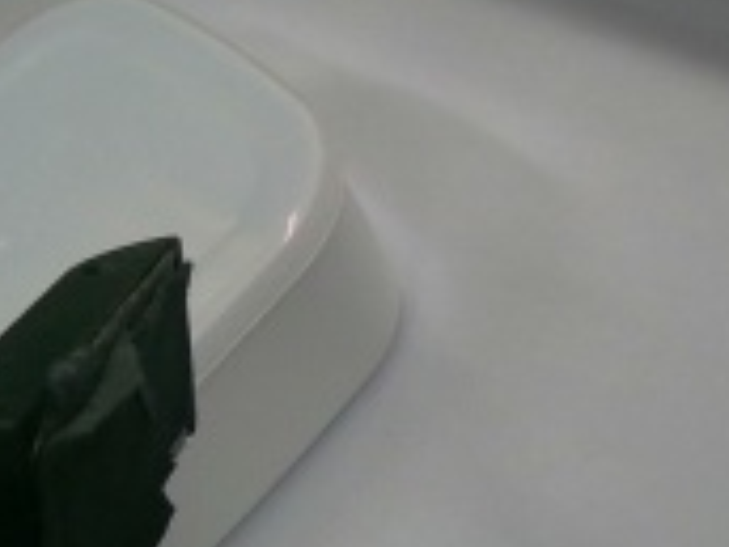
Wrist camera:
1. Need the closer of pixel (375, 477) and pixel (19, 447) to the camera. Use a full sentence.
Between pixel (375, 477) and pixel (19, 447), the one closer to the camera is pixel (19, 447).
2. Please compute the straight-line distance between pixel (375, 477) and pixel (31, 400). Use a full sentence.
The estimated distance from pixel (31, 400) to pixel (375, 477) is 14.7 cm.
3. Depth of pixel (442, 205) from the viewer? Use a full sentence.
The range from the camera to pixel (442, 205) is 24.1 cm.
4. what depth is pixel (633, 341) at
Use a full sentence.
Pixel (633, 341) lies at roughly 20.4 cm from the camera.
5. Is pixel (31, 400) nearer to the point the photo was taken from than pixel (688, 502)?
yes
6. Work out how far pixel (557, 69) is from the camera's viewpoint. Use a full sentence.
From the lens, pixel (557, 69) is about 25.1 cm away.
7. how far is pixel (633, 341) from pixel (557, 69) in real life
Use a full sentence.
A straight line from pixel (557, 69) to pixel (633, 341) would be 8.6 cm long.
